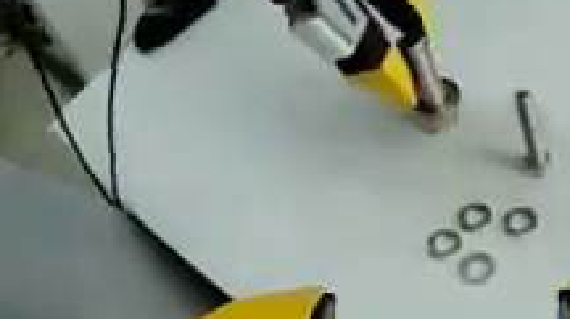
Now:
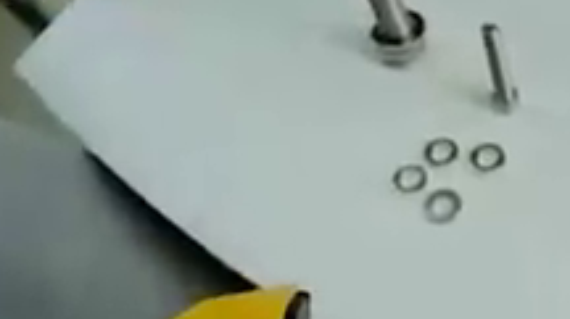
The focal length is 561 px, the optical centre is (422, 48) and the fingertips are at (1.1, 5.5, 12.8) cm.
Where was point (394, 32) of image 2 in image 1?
[429, 100]
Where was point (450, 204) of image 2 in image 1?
[484, 266]
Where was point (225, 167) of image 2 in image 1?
[264, 231]
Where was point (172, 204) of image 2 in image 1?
[212, 265]
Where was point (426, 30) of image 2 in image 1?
[460, 97]
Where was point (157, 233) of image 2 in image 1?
[198, 294]
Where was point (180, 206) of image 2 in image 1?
[220, 268]
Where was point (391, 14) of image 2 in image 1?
[426, 82]
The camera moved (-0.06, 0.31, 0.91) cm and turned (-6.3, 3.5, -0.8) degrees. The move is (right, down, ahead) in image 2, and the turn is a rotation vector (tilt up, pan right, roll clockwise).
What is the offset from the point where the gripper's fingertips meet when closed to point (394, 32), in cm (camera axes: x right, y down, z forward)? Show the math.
Match in image 1: (429, 100)
Lens distortion: small
With the camera's turn undone = (429, 100) rotated by (6.3, -3.5, 0.8) degrees = (394, 38)
Disparity in y = 38 - 32 = 6 px, too small to triangulate
Depth by eye ≈ 34.6 cm
Right of the camera = (x - centre x) × depth / focal length = (394 - 422) × 34.6 / 561 = -1.7 cm
Down from the camera = (y - centre y) × depth / focal length = (32 - 48) × 34.6 / 561 = -1.0 cm
From the fingertips = (right, down, depth) - fingertips = (-1.7, -1.0, 34.6) - (1.1, 5.5, 12.8) = (-2.8, -6.5, 21.8) cm
Would the fingertips close on that exact spot? no
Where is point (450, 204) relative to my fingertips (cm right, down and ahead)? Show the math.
Match in image 1: (484, 266)
Lens distortion: too large to triangulate
Depth by eye ≈ 28.0 cm
Right of the camera ≈ 1.4 cm
Down from the camera ≈ 8.0 cm
From the fingertips = (right, down, depth) - fingertips = (1.4, 8.0, 28.0) - (1.1, 5.5, 12.8) = (0.3, 2.5, 15.2) cm
Would the fingertips close on that exact spot? no
